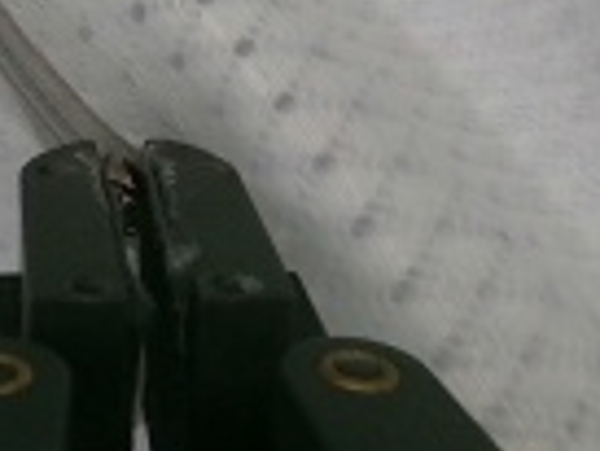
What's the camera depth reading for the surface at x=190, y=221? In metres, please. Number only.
0.086
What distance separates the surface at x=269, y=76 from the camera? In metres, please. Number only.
0.105
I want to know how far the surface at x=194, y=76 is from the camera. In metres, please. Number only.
0.106
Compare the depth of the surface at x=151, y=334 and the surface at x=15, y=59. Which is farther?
surface at x=15, y=59
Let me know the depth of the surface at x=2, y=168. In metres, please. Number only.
0.119
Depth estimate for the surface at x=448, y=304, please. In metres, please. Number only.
0.104
